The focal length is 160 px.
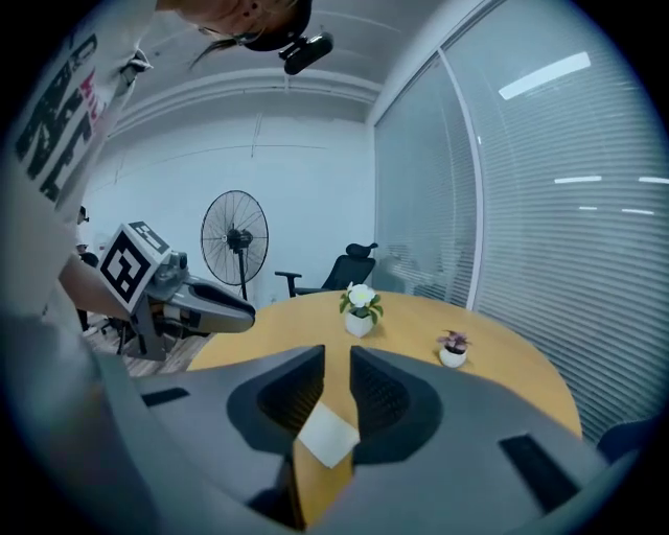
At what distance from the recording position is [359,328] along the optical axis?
0.422m

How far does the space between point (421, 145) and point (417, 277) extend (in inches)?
36.23

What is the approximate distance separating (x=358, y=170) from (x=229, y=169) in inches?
58.33

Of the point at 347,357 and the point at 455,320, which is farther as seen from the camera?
the point at 455,320

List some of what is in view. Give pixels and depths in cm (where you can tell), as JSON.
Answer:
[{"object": "case", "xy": [327, 435]}, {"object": "standing fan", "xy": [235, 242], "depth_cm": 117.1}]

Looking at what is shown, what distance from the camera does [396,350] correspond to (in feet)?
1.209

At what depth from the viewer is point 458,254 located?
68.7 centimetres

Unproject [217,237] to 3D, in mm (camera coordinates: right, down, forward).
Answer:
(-1013, -262, 1149)

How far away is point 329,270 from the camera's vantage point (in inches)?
68.46

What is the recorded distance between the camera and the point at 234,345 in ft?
1.154

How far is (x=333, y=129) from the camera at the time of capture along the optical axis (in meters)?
1.540

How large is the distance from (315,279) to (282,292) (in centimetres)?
39.7

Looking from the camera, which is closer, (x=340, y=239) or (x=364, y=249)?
(x=364, y=249)

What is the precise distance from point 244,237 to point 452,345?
4.668ft

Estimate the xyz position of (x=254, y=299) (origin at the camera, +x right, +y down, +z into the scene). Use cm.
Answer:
(-93.7, 35.9, 166.8)

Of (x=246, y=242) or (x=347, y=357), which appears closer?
(x=347, y=357)

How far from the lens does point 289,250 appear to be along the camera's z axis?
1.652 metres

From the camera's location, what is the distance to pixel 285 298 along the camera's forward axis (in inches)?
68.00
